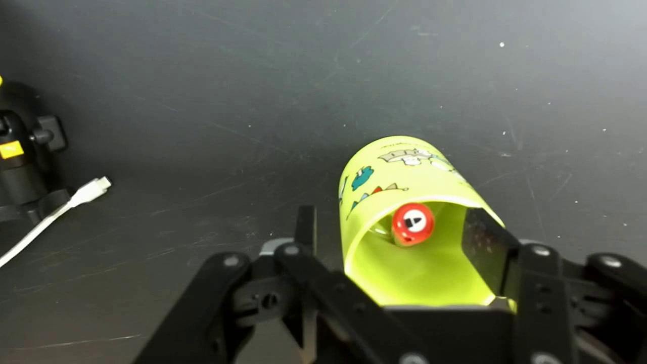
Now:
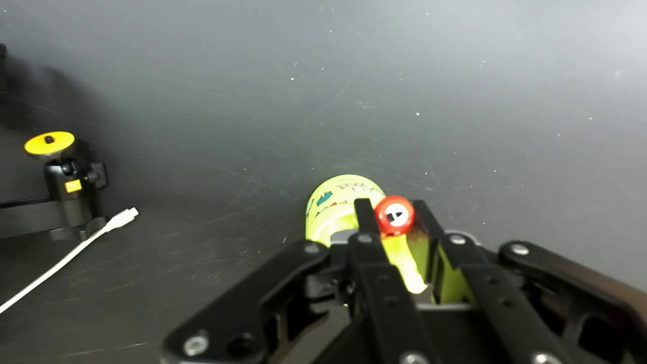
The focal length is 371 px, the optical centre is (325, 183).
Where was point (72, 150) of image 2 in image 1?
[2, 100]
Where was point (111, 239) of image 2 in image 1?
[82, 216]
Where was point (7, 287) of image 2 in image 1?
out of view
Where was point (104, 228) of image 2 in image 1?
[68, 204]
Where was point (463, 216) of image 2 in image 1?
[549, 192]
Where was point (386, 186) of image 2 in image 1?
[446, 151]
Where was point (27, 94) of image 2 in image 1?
out of view
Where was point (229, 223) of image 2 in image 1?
[231, 197]
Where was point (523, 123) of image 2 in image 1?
out of view
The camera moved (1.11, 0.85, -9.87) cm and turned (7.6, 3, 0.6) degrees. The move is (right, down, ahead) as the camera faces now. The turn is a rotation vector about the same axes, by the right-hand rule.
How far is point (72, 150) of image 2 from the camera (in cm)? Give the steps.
Same point in image 1: (2, 100)
Lens distortion: small
With the camera's turn undone = (2, 100) rotated by (-7.6, -3, -0.6) degrees = (-27, 151)
Parallax in x = -27 - 72 = -99 px
Pixels from centre = -27 - 325 = -352 px
Depth = (focal length * move right - pixels from centre * move ahead) / parallax = (371 * 1.11 - (-352) * (-9.87)) / (-99) = (411.81 - 3474.24) / (-99) = -3062.43 / (-99) = 30.9 cm
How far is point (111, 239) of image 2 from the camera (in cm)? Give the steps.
Same point in image 1: (82, 216)
Lens distortion: small
With the camera's turn undone = (82, 216) rotated by (-7.6, -3, -0.6) degrees = (48, 272)
Parallax in x = 48 - 111 = -63 px
Pixels from centre = 48 - 325 = -277 px
Depth = (focal length * move right - pixels from centre * move ahead) / parallax = (371 * 1.11 - (-277) * (-9.87)) / (-63) = (411.81 - 2733.99) / (-63) = -2322.18 / (-63) = 36.9 cm
